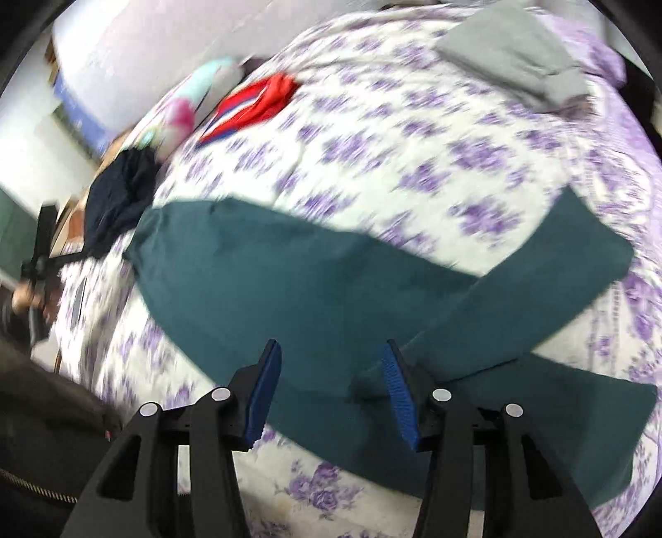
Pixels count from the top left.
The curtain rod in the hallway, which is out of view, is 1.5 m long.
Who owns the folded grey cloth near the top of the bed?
I can't tell from the photo who owns it.
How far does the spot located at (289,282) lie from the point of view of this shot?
23.4 centimeters
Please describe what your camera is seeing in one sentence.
My gripper is above a bed with floral bedding, where a large dark green cloth is spread out with several other fabric items lying around it, and another gripper is visible at the left edge.
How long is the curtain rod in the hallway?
1.5 m long
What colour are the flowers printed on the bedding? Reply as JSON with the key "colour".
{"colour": "purple"}
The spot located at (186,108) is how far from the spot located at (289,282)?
60.9 centimeters
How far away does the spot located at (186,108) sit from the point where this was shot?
46.7 centimeters
